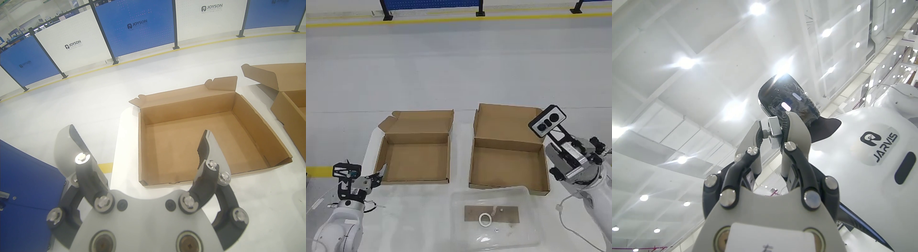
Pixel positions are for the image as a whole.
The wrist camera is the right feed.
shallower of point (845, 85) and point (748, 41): Point (748, 41)
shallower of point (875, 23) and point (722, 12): Point (722, 12)
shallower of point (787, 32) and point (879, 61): Point (787, 32)
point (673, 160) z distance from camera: 3.49 m
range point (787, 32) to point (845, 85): 3.57 m
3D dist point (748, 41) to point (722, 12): 0.87 m
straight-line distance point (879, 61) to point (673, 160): 8.73 m
